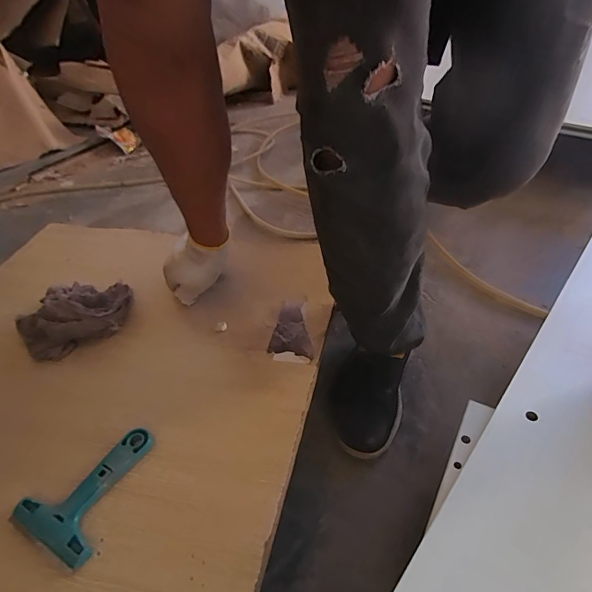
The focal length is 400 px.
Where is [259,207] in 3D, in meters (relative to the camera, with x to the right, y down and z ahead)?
(-0.092, -0.224, 1.088)

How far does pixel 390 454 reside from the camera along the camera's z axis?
528 millimetres

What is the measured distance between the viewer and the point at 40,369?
55.4cm

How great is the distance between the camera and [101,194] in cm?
114.6

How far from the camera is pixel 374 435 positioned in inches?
20.59

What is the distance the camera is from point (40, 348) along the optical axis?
22.01 inches

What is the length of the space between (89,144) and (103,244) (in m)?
0.706

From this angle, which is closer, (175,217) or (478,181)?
(478,181)

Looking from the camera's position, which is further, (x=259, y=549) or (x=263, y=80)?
(x=263, y=80)

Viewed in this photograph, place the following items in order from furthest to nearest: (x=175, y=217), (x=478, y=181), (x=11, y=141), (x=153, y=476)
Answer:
(x=11, y=141), (x=175, y=217), (x=478, y=181), (x=153, y=476)

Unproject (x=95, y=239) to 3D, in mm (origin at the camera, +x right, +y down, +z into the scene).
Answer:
(-369, -100, 784)

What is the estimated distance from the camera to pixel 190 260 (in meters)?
0.585

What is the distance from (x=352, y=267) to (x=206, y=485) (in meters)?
0.281

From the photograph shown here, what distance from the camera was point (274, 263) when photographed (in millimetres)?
937

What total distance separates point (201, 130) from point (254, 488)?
0.381 m

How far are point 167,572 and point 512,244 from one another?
0.905m

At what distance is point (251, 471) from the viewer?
42.0 cm

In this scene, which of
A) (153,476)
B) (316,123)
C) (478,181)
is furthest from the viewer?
(478,181)

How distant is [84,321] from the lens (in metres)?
0.562

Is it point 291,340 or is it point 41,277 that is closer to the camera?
point 291,340

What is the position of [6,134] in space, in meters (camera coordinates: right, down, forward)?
(-0.785, -0.429, 1.200)

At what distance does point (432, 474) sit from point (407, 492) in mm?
44

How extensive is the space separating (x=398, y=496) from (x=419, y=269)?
295 mm
